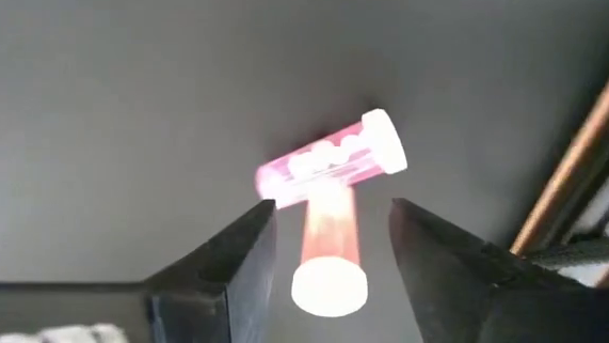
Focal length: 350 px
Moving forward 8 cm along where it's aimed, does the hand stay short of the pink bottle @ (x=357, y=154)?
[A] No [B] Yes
[A]
